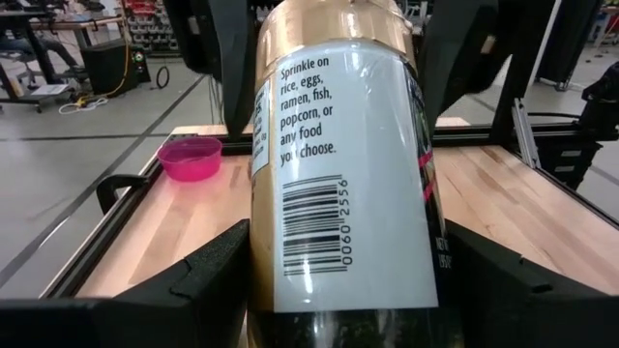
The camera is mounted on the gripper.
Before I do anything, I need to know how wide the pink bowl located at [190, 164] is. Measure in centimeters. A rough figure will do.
~10 cm
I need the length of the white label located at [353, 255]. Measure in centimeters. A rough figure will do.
~7 cm
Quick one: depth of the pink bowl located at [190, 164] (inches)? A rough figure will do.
~22 in
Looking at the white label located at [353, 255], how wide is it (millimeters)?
~38 mm
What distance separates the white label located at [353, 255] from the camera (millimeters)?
~72 mm
